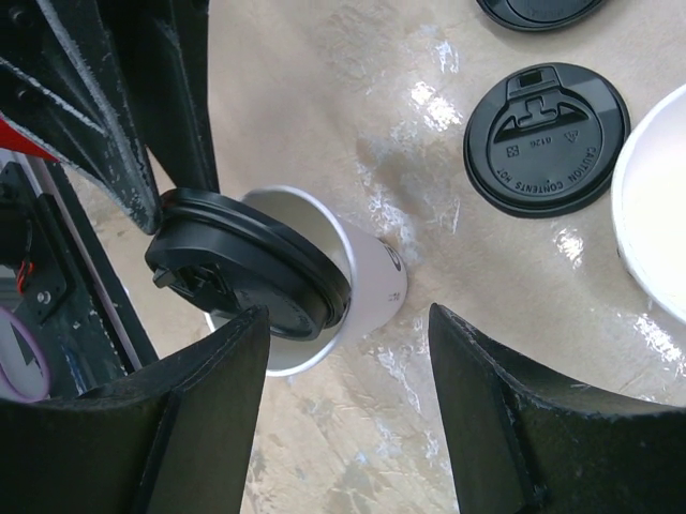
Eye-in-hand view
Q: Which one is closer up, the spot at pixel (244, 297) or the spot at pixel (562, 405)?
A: the spot at pixel (562, 405)
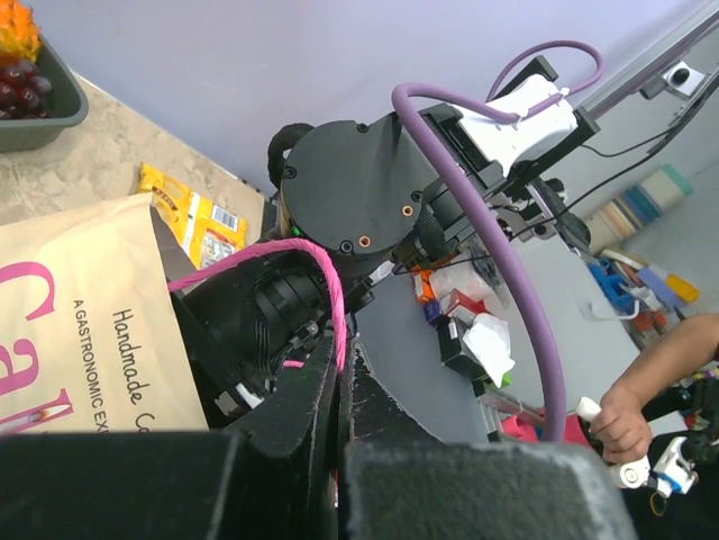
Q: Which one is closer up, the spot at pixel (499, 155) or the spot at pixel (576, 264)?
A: the spot at pixel (499, 155)
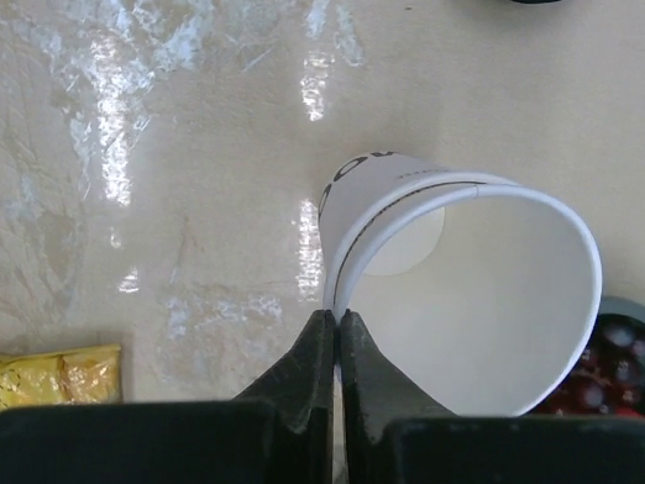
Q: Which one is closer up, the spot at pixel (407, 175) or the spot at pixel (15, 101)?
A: the spot at pixel (407, 175)
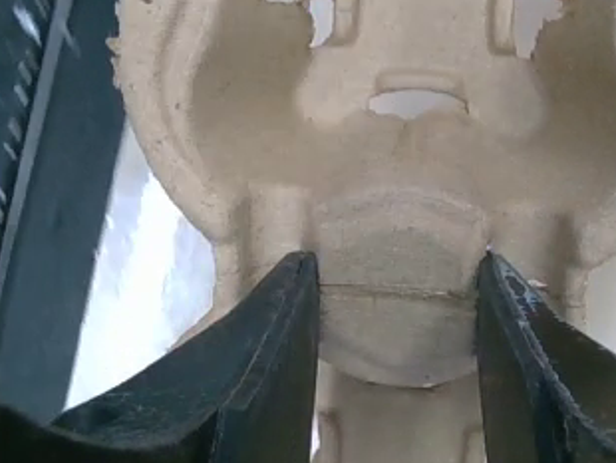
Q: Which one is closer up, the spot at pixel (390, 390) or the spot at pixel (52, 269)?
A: the spot at pixel (390, 390)
